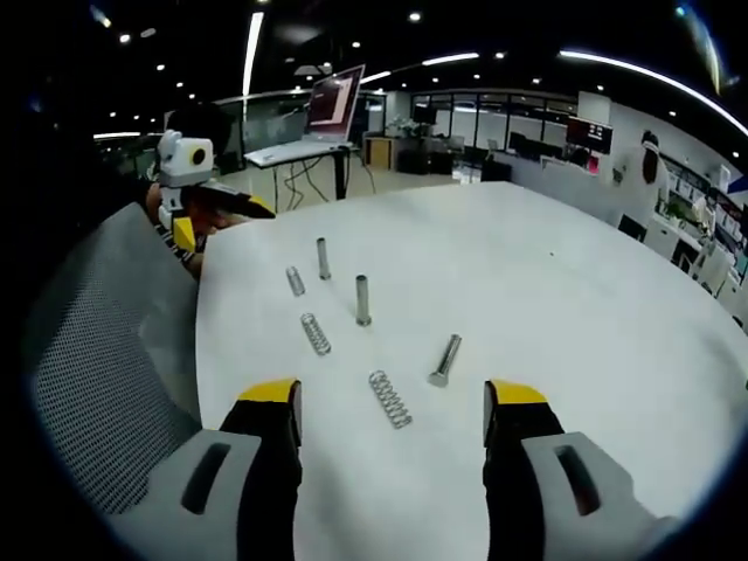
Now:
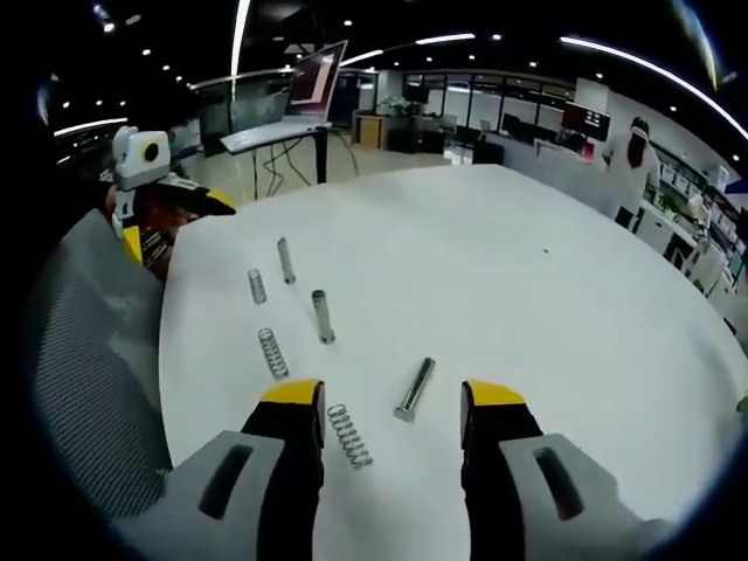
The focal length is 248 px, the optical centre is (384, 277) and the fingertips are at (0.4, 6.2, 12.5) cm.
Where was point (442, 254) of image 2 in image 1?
[460, 256]
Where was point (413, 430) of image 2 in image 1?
[445, 394]
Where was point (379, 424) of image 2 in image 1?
[415, 389]
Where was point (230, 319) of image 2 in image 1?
[271, 308]
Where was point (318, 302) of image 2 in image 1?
[361, 285]
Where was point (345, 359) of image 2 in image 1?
[380, 338]
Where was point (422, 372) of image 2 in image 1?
[451, 346]
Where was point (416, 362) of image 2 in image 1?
[445, 338]
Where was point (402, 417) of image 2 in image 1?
[436, 383]
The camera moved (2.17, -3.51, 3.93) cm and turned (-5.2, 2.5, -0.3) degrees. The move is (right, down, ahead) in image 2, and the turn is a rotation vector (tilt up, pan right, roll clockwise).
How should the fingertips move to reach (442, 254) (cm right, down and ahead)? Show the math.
In image 1: (460, 256)
Lens distortion: small
Corrected for the turn = (460, 256) rotated by (5.2, -2.5, 0.3) degrees = (449, 234)
Shift in y = 234 - 254 = -20 px
Pixels from centre = 234 - 277 = -43 px
Depth = (focal length · move down - pixels from centre · move ahead) / shift = (248 · (-3.51) - (-43) · 3.93) / (-20) = (-870.48 - (-168.99)) / (-20) = -701.49 / (-20) = 35.1 cm
Right of the camera ≈ 8.4 cm
Down from the camera ≈ -3.4 cm
Offset = (right, down, depth) - fingertips = (8.4, -3.4, 35.1) - (0.4, 6.2, 12.5) = (8.0, -9.6, 22.6) cm
Between the fingers? no
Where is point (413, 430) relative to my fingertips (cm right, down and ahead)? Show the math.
In image 1: (445, 394)
Lens distortion: too large to triangulate
Depth by eye ≈ 16.3 cm
Right of the camera ≈ 2.2 cm
Down from the camera ≈ 11.7 cm
Offset = (right, down, depth) - fingertips = (2.2, 11.7, 16.3) - (0.4, 6.2, 12.5) = (1.8, 5.5, 3.8) cm
Between the fingers? no
